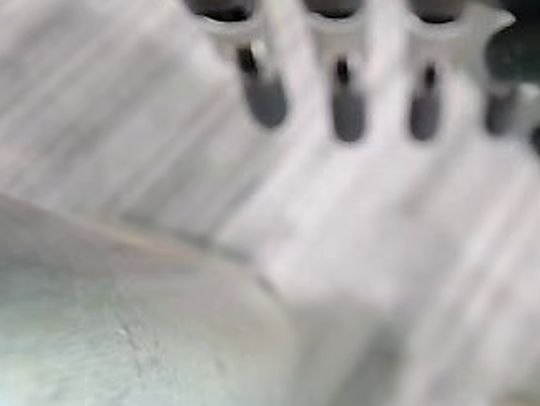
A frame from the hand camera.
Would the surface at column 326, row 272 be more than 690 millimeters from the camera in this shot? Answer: Nope
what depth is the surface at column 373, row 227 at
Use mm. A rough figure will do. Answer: 537 millimeters
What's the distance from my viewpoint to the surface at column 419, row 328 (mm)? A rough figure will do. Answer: 543 millimeters
